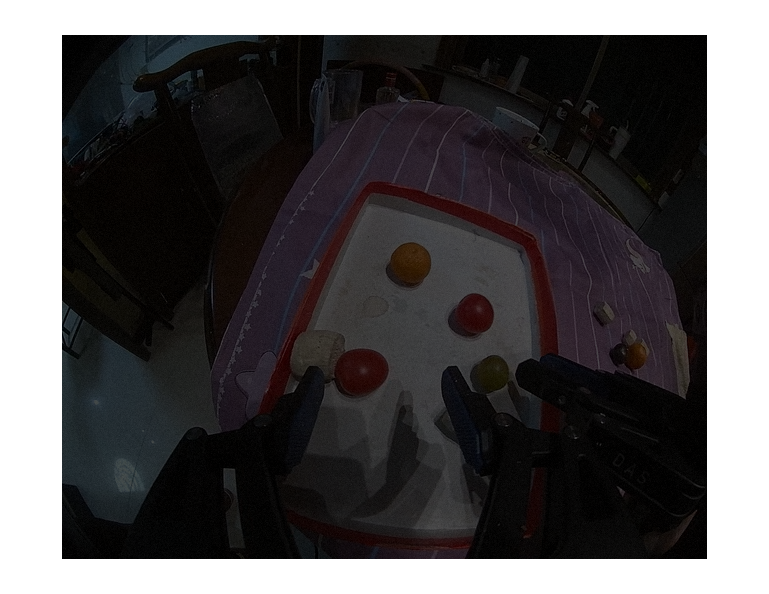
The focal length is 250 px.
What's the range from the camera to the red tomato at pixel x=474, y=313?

approx. 181 mm

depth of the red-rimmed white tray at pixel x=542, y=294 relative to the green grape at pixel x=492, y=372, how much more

approx. 48 mm

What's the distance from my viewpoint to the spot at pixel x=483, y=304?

approx. 184 mm

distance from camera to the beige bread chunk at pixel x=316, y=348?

approx. 147 mm

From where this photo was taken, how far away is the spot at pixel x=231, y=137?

approx. 381 mm

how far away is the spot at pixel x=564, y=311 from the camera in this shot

approx. 229 mm

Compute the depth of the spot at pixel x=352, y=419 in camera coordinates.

approx. 157 mm

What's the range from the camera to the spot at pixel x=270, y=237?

approx. 233 mm

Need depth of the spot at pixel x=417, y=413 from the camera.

approx. 164 mm

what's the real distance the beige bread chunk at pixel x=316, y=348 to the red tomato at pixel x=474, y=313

approx. 118 mm

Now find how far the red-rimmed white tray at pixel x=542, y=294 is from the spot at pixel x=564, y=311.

approx. 53 mm

